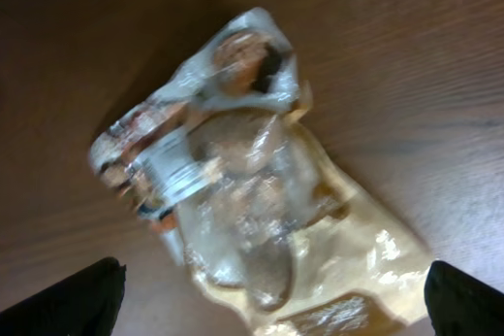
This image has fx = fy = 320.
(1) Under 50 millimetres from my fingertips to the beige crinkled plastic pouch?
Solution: no
